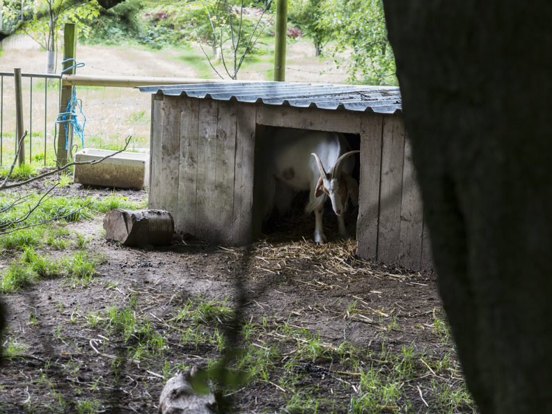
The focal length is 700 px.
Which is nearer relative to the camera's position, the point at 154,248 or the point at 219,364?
the point at 219,364

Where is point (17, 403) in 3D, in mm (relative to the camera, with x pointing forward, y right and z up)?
(3296, -1237, -940)

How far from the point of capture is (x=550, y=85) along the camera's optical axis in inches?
24.7

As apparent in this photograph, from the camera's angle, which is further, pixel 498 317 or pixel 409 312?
pixel 409 312

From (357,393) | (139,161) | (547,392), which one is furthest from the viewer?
(139,161)

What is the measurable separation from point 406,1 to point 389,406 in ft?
10.1

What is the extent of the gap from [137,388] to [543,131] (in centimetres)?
327

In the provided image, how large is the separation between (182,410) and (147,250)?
3654 mm

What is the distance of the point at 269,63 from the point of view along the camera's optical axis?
75.2ft

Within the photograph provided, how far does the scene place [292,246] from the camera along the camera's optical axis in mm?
6733

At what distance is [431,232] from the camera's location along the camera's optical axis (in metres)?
0.76

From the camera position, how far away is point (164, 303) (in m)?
4.99

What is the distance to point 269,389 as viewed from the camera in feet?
12.1

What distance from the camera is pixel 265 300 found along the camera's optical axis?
520cm

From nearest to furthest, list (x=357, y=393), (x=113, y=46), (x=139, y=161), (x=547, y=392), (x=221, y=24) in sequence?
(x=547, y=392) < (x=357, y=393) < (x=139, y=161) < (x=221, y=24) < (x=113, y=46)

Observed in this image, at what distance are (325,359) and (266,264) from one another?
2109mm

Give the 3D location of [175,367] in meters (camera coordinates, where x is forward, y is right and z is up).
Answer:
(3.86, -0.56, -0.90)

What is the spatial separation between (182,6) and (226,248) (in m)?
11.6

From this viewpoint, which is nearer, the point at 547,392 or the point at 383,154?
the point at 547,392

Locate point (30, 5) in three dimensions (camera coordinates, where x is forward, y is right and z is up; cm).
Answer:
(996, -355, 291)

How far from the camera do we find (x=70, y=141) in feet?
32.1

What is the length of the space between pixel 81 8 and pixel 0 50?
10897 millimetres

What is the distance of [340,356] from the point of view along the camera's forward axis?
418 centimetres
